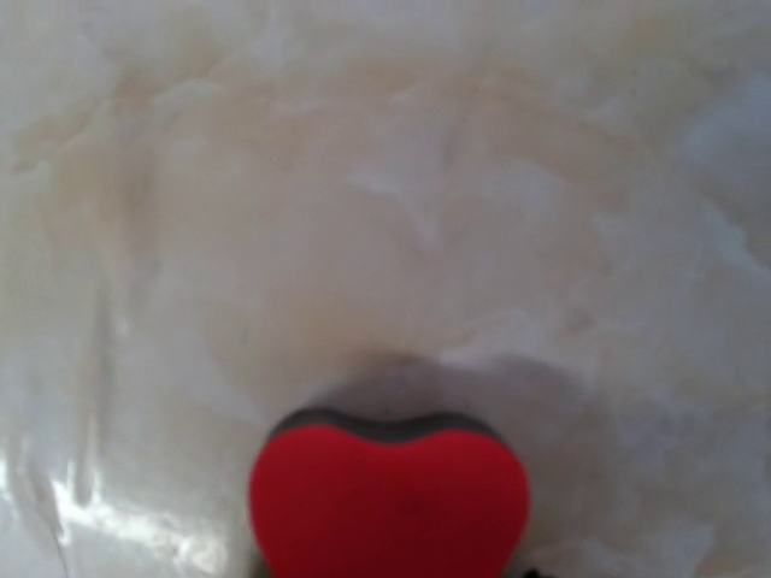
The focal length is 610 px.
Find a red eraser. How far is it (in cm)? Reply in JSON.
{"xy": [388, 506], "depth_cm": 8.3}
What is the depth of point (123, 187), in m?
0.10
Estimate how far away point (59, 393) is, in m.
0.10
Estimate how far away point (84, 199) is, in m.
0.10
